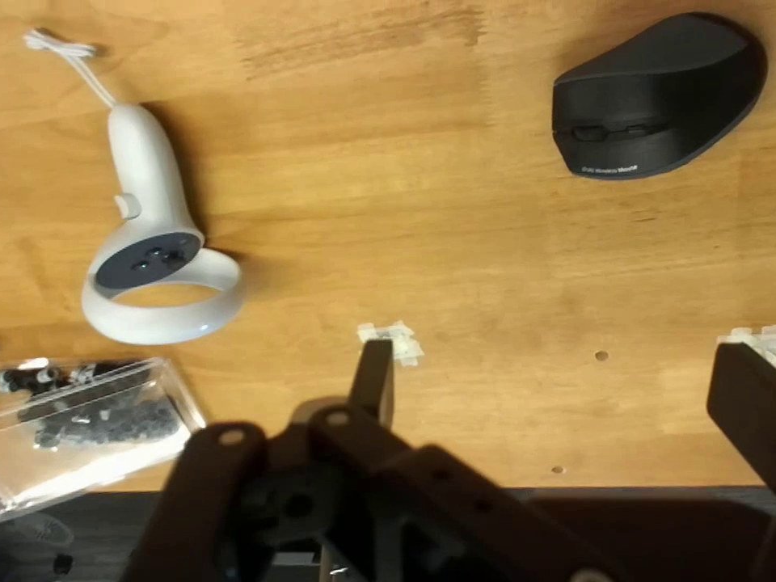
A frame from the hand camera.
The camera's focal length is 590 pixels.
Q1. Judging by the image, how wide do you think the black domed plastic mouse is? Report lengths in centimeters.
A1. Something like 6.8 cm.

Q2. How far does the smooth white plastic VR controller lie from the point of view of this shot? Report lengths in centimeters.
A2. Looks like 35.8 cm.

Q3. Tell me the distance between the flat brown wooden tabletop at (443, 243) and the smooth white plastic VR controller at (148, 162). Report lengths in centimeters.
A3. I'd say 18.8 cm.

